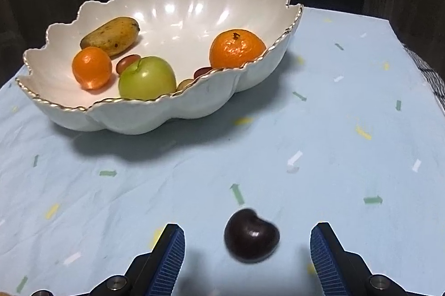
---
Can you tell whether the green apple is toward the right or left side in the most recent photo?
left
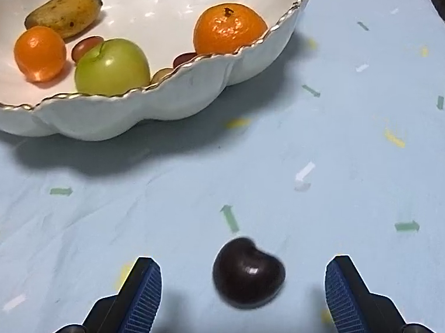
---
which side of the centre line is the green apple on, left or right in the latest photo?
left
